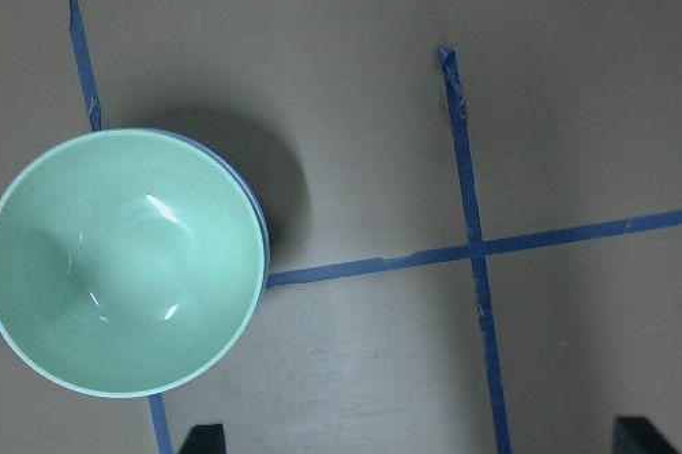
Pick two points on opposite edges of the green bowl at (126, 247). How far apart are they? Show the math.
Physical size ≈ 15.1 cm
Opposite edges: (125, 130), (125, 396)
Size in pixels = 396 - 130 = 266 px
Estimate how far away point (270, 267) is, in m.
0.44
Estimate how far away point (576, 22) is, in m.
0.41
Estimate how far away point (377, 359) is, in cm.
44.0
